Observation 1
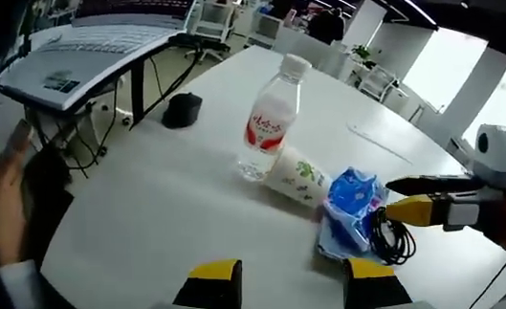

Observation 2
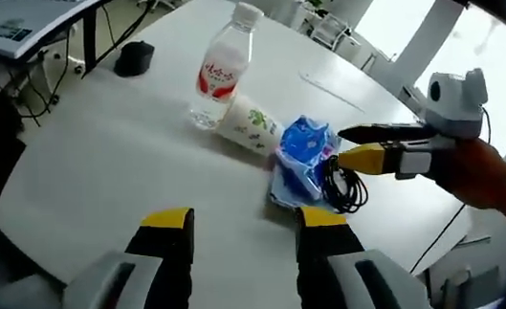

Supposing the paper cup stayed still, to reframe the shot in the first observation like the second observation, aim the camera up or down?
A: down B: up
A

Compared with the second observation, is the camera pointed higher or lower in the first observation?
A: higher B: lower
A

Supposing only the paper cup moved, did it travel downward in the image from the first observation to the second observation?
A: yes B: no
B

